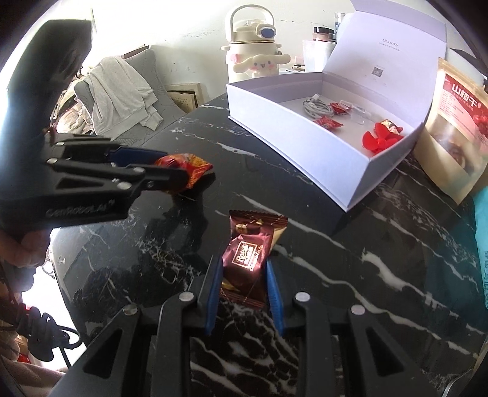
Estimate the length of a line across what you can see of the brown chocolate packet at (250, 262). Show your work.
Physical size: about 6.3 cm
Edge pixels: (244, 305), (259, 212)
Size in the image = sqrt((259 - 244)^2 + (305 - 212)^2) = 94 px
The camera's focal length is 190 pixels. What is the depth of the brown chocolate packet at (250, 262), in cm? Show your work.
Depth = focal length * physical size / size in the image = 190 * 6.3 / 94 = 12.7 cm
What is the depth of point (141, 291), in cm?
12.6
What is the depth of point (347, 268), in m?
0.123
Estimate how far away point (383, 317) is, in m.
0.095
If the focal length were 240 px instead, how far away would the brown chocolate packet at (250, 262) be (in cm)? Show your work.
Depth = focal length * physical size / size in the image = 240 * 6.3 / 94 = 16.1 cm
